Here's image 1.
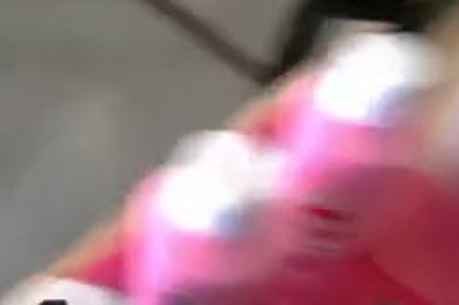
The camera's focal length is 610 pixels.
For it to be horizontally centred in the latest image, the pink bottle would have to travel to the left.
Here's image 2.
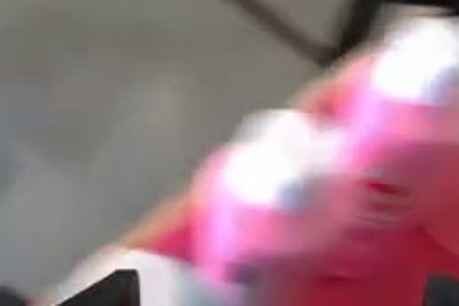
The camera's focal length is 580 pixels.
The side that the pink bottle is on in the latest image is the right.
